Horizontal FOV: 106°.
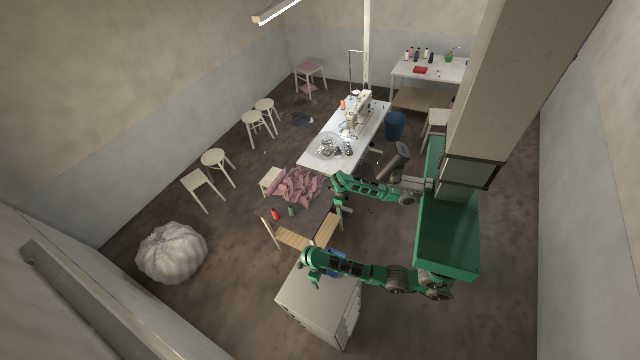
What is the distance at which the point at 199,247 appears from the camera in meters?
2.410

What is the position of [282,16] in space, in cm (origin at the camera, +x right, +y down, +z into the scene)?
(-65.0, -283.4, 423.6)

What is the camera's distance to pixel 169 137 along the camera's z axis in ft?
10.485

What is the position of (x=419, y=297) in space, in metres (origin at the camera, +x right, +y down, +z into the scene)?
(0.862, 1.018, 2.118)

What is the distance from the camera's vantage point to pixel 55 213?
2.417 m

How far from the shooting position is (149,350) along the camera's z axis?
0.886 m

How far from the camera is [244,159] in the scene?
3.523 m

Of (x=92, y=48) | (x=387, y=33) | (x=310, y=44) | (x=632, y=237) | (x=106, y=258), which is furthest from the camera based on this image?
(x=310, y=44)

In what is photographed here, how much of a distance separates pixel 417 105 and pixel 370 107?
1.086 m

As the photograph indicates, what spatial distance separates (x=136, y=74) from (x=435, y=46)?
3790 millimetres

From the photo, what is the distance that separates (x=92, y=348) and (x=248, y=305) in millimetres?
1537

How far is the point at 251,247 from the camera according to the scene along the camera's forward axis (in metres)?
2.619

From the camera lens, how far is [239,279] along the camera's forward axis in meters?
2.413

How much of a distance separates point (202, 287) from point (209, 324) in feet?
1.193

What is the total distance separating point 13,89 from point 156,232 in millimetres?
1568

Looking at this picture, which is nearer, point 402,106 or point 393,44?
point 402,106

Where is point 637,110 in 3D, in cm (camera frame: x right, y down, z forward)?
(211.2, -46.2, 162.6)

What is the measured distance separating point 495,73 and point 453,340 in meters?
2.134

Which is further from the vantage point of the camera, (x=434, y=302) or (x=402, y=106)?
(x=402, y=106)

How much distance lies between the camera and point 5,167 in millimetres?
2048

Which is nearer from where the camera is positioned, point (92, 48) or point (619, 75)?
point (619, 75)

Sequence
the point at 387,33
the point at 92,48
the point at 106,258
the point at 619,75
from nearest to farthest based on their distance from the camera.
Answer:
1. the point at 619,75
2. the point at 92,48
3. the point at 106,258
4. the point at 387,33

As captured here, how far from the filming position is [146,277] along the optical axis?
2548 mm
